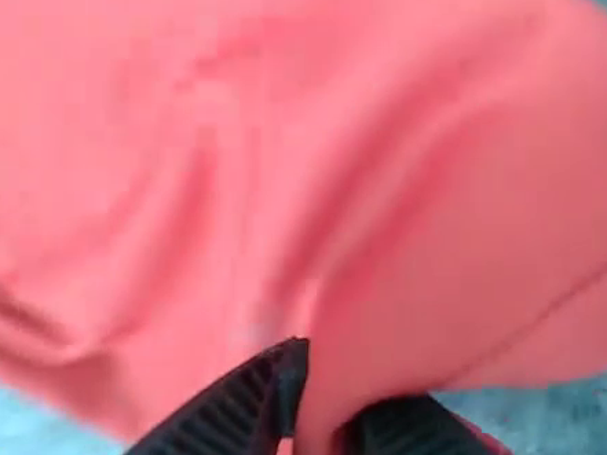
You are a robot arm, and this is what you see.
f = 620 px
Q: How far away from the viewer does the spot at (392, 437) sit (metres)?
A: 0.100 metres
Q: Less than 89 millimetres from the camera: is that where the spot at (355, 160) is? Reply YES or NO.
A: NO
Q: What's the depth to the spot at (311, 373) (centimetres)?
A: 12.1 centimetres
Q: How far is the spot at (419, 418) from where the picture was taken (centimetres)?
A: 10.4 centimetres
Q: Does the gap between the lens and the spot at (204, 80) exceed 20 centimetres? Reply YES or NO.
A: NO
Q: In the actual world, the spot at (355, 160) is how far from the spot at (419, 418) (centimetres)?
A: 4.9 centimetres
